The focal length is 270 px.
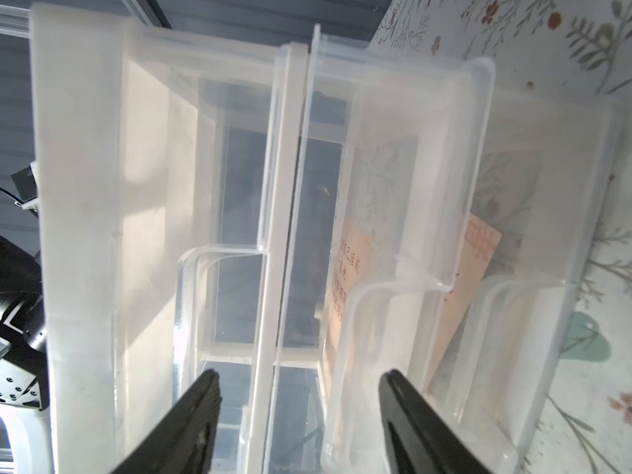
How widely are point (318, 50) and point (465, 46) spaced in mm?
186

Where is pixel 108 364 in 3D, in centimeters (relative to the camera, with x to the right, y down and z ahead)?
(-9.0, 5.2, 11.2)

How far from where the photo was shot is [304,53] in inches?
3.77

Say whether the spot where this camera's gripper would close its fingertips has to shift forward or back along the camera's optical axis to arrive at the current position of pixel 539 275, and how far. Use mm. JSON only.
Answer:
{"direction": "forward", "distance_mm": 44}

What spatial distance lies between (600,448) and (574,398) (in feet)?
0.052

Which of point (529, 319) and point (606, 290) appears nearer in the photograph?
point (606, 290)

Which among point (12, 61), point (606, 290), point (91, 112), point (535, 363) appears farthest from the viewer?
point (12, 61)

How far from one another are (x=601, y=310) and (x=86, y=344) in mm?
214

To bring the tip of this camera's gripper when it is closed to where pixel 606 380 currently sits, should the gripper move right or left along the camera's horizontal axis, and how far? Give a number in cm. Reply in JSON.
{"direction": "right", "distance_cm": 11.8}

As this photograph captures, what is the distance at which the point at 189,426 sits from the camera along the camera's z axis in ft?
0.232

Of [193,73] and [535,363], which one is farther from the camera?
[535,363]

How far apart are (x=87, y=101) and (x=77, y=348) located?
0.093 metres

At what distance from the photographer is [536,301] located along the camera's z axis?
14.0 centimetres

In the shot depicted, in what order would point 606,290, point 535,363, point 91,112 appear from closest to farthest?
point 91,112 → point 606,290 → point 535,363

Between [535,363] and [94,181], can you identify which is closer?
[94,181]

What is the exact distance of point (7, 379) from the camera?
25.1cm

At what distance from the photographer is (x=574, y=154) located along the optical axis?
0.129 m

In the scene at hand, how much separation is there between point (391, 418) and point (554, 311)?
0.329 ft

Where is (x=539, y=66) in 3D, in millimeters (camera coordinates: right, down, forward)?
(123, -87, 151)

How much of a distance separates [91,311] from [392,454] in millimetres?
124

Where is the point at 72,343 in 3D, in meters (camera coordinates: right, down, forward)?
(-0.102, 0.042, 0.107)

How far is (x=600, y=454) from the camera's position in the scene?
0.111m

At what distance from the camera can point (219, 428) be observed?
18.7 centimetres

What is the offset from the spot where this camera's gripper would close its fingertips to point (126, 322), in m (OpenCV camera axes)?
(-0.081, -0.014, 0.019)

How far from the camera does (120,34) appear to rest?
9.0cm

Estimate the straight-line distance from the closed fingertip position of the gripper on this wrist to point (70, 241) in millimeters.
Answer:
104

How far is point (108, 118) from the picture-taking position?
94mm
